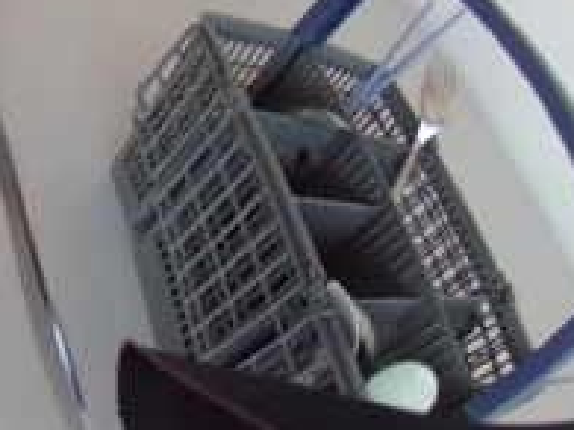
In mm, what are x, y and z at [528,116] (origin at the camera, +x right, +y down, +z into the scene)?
(328, -118, 839)

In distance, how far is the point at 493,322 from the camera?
1.162 feet

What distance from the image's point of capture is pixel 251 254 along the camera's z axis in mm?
279

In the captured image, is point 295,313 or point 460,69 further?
point 460,69

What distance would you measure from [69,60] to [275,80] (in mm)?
151

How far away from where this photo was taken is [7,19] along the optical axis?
16.41 inches

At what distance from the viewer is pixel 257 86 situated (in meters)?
0.385

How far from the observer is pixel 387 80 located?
414mm

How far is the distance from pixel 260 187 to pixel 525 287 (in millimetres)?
471

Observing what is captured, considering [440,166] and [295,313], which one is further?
[440,166]

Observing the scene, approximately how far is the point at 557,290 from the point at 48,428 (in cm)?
60.6

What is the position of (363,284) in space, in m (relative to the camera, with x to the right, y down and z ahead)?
(0.039, 0.033, 0.327)

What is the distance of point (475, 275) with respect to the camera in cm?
36.2

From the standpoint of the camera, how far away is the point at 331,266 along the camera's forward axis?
1.124ft

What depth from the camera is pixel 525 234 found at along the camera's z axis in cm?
73.7

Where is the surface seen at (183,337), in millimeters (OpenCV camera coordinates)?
(-48, 58, 315)

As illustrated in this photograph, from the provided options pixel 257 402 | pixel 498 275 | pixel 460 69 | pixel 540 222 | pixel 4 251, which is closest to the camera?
pixel 257 402

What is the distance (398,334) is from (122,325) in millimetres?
139

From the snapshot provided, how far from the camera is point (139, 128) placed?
0.356 meters

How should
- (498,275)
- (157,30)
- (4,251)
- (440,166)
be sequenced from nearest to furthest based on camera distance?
(4,251)
(498,275)
(440,166)
(157,30)

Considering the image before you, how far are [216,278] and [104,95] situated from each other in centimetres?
19.3

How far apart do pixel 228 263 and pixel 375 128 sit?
174mm

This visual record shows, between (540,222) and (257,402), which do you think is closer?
(257,402)
